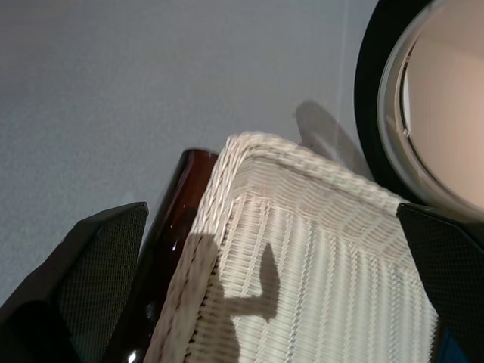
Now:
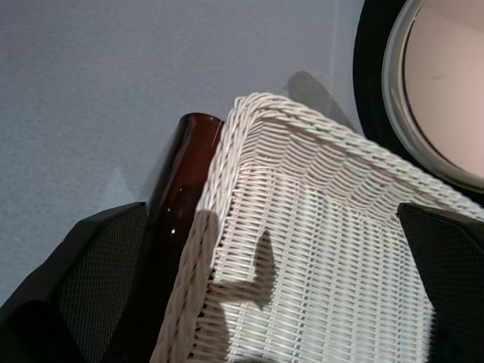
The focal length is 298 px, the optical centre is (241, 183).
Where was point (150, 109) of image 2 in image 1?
[163, 137]
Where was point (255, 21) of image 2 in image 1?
[265, 53]
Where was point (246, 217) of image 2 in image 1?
[239, 245]
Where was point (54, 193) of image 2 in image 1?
[69, 216]
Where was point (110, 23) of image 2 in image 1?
[128, 57]
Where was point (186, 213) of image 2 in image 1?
[180, 243]
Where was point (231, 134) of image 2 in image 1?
[221, 173]
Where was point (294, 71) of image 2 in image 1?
[302, 100]
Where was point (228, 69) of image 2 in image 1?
[238, 98]
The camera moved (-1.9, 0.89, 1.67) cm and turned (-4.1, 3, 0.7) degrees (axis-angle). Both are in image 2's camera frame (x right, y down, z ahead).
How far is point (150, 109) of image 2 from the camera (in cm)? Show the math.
Same point in image 1: (163, 137)
Lens distortion: small
With the camera's turn undone = (163, 137) rotated by (4.1, -3, -0.7) degrees = (144, 115)
Shift in x = 144 - 150 = -6 px, too small to triangulate
Depth by eye ~ 64.1 cm
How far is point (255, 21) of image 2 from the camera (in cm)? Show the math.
Same point in image 1: (265, 53)
Lens distortion: small
With the camera's turn undone = (265, 53) rotated by (4.1, -3, -0.7) degrees = (248, 27)
Shift in x = 248 - 255 = -7 px, too small to triangulate
Depth by eye ~ 80.4 cm
